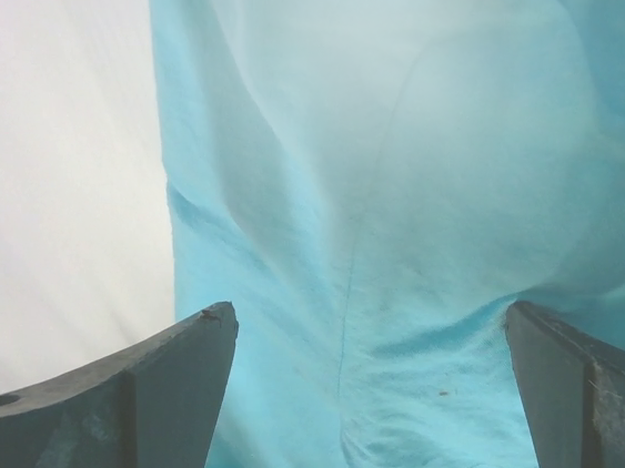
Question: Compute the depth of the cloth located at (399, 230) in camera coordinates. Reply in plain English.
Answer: The distance from the camera to the cloth located at (399, 230) is 12.7cm.

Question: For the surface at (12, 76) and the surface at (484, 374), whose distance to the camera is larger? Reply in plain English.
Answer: Ranking the surface at (12, 76) and the surface at (484, 374) by depth, the farther comes out as the surface at (12, 76).

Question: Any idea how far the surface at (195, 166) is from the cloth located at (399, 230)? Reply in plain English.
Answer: Straight-line distance, the surface at (195, 166) to the cloth located at (399, 230): 6.6cm.

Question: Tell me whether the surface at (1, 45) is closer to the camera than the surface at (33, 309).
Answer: yes

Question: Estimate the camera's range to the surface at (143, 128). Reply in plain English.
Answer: Looking through the camera, the surface at (143, 128) is about 16.5cm away.

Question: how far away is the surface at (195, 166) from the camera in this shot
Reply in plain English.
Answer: Along the camera's viewing axis, the surface at (195, 166) is 15.1cm out.

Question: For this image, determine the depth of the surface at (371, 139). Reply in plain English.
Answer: The distance from the camera to the surface at (371, 139) is 11.8cm.

